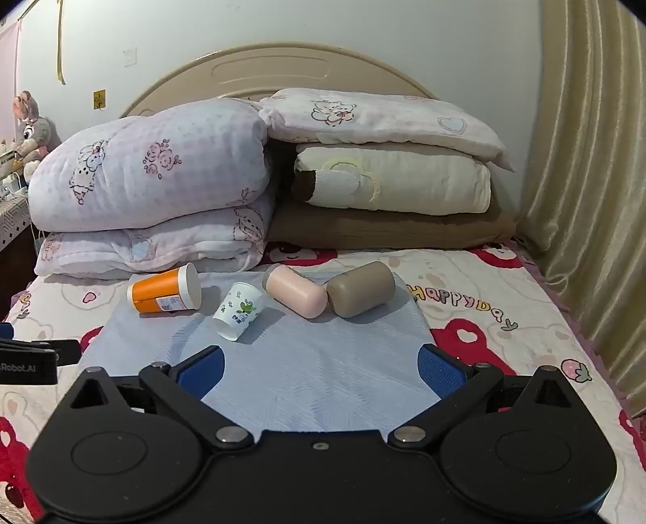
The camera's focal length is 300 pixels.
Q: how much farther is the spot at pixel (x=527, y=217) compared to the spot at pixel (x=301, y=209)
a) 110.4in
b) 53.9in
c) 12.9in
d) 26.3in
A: c
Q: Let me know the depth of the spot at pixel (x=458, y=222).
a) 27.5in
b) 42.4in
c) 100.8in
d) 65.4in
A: a
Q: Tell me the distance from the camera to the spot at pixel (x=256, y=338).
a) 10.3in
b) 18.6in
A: b
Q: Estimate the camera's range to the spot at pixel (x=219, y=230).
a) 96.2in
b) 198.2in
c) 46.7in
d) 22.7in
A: d
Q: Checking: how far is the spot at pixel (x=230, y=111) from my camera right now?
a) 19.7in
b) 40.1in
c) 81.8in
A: a
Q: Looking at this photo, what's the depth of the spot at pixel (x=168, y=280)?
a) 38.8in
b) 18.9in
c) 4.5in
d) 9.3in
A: b
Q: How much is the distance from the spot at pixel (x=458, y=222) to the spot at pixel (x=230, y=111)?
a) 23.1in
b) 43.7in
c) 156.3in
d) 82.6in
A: a
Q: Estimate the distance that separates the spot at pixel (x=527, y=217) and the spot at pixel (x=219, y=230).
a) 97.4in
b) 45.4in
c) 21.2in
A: b
